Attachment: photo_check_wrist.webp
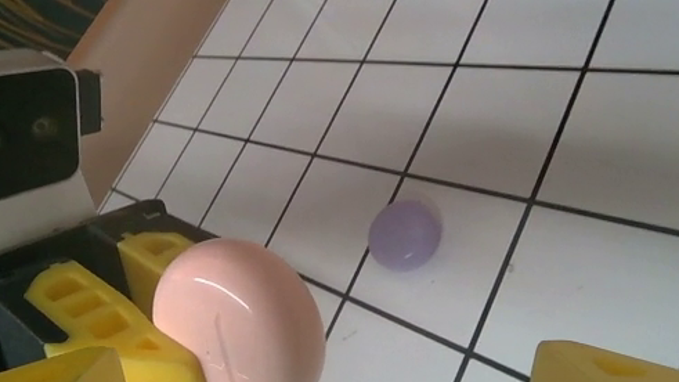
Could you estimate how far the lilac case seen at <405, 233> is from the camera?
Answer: Roughly 35.9 cm.
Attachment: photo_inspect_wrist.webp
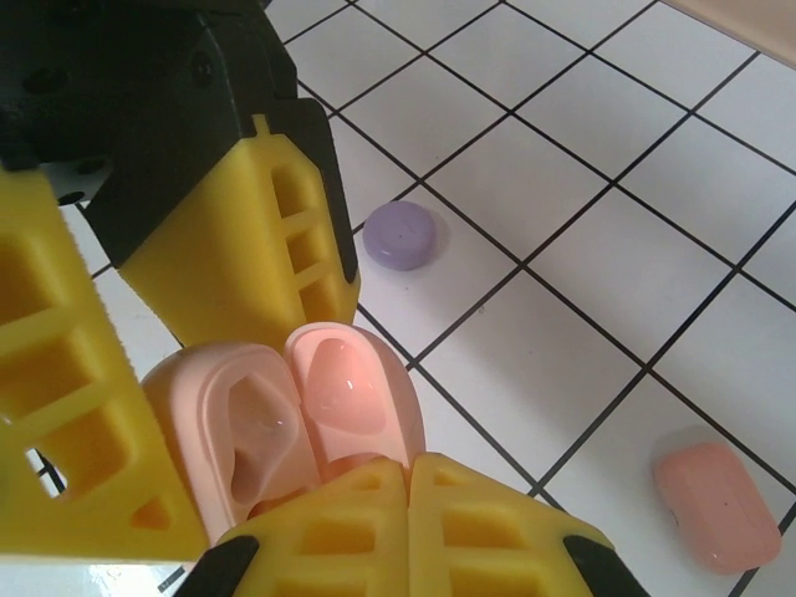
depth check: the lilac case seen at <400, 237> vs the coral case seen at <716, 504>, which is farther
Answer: The lilac case.
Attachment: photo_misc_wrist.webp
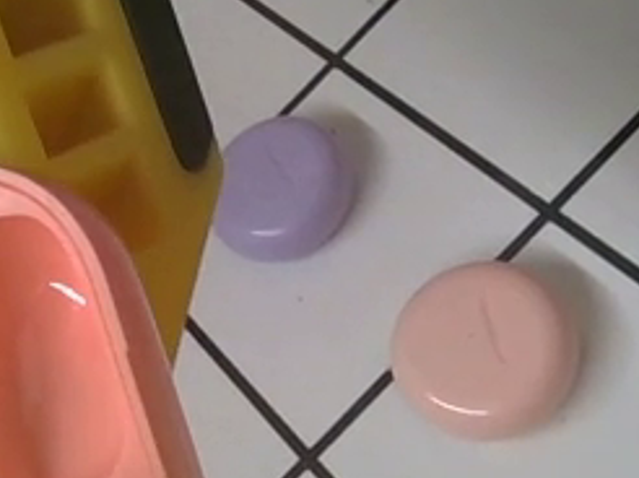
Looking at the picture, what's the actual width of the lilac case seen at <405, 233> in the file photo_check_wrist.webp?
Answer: Roughly 4.9 cm.
